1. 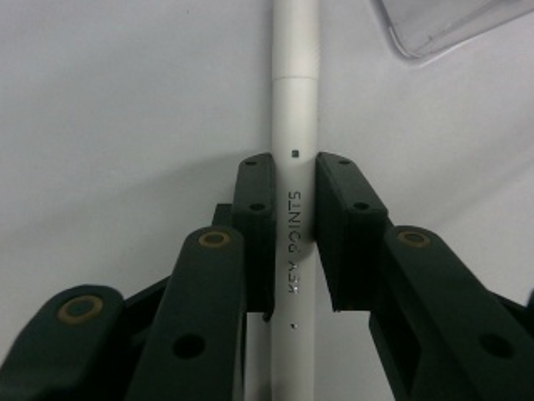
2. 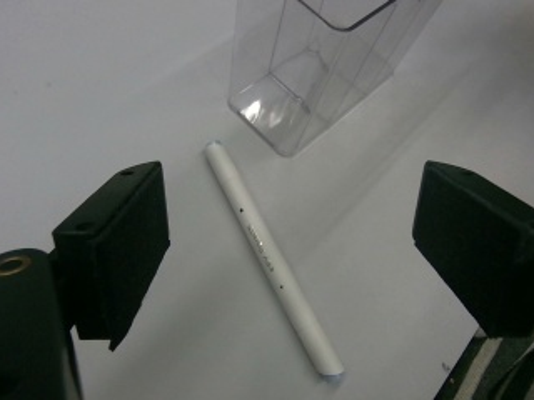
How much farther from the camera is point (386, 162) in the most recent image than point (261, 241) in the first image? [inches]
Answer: 6.6 inches
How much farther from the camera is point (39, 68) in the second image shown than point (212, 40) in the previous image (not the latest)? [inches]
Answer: 5.2 inches
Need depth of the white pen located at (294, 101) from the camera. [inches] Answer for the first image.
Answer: 3.6 inches
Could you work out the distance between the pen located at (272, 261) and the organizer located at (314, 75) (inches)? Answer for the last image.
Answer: 3.8 inches
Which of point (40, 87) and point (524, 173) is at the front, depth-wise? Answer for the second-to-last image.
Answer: Point (40, 87)
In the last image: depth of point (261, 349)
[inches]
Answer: 7.4 inches
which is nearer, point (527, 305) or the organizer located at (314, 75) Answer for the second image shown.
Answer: Point (527, 305)
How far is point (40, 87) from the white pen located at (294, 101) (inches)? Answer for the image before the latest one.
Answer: 2.6 inches
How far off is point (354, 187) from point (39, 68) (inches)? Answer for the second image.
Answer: 8.6 inches
